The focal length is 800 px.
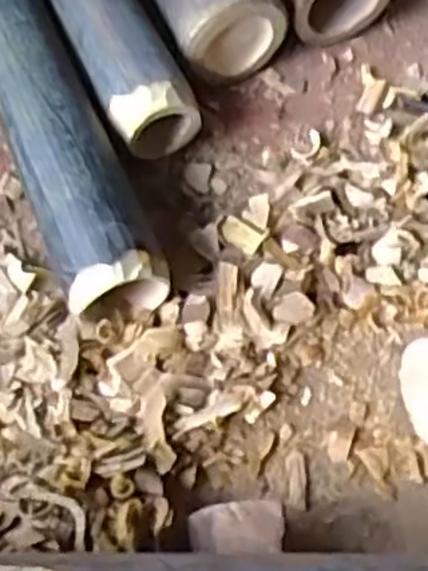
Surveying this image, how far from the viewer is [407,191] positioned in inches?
20.51

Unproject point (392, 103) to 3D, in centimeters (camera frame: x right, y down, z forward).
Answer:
(12.6, -12.8, 55.9)

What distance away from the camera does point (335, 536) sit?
0.44 meters

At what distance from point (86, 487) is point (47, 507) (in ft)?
0.08

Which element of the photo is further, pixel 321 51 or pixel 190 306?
pixel 321 51

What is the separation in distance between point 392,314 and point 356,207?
71 millimetres

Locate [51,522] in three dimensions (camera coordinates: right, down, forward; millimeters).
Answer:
(-79, 114, 398)

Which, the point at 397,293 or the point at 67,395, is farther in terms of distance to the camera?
the point at 397,293

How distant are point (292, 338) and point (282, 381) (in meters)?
0.03

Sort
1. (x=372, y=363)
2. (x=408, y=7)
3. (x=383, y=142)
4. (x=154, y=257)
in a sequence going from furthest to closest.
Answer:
(x=408, y=7)
(x=383, y=142)
(x=372, y=363)
(x=154, y=257)

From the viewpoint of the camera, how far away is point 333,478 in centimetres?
45.5

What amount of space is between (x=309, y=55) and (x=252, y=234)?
0.568 feet

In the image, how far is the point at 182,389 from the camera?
45.0 centimetres

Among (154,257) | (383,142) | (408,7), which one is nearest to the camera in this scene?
(154,257)

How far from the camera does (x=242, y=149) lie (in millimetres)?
540

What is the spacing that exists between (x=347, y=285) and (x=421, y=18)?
0.25m

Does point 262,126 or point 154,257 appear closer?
point 154,257

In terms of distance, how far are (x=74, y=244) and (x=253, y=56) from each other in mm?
211

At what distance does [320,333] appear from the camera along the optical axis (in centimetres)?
48.6

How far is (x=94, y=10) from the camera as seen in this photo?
0.51m

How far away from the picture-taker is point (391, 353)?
0.49 meters

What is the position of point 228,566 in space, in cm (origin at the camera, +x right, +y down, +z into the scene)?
(0.6, 11.5, 34.3)

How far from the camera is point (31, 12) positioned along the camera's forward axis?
20.11 inches
